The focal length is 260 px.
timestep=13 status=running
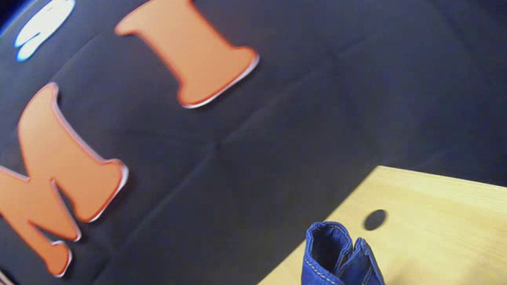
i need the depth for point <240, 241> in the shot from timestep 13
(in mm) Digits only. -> 492
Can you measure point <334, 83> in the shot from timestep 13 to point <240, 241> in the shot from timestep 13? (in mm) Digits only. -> 416
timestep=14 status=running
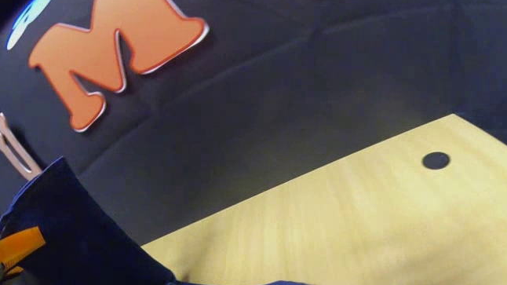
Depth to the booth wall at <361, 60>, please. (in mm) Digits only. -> 401
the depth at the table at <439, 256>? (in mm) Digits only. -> 232
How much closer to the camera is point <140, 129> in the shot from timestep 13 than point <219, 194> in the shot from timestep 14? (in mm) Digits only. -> 196
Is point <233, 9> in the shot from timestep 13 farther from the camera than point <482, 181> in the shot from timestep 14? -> Yes
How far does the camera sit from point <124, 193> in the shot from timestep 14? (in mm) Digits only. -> 609
